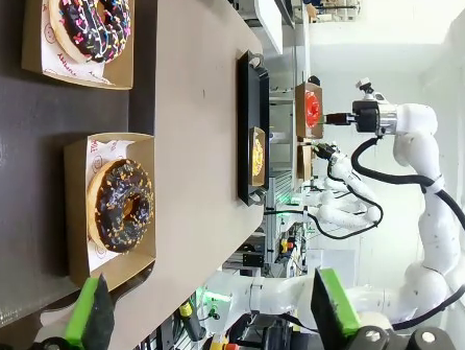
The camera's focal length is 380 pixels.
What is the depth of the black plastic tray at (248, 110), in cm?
102.1
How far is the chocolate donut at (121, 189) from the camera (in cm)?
37.2
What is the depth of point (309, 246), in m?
3.41
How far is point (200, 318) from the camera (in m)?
1.02
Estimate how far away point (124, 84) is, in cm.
36.4
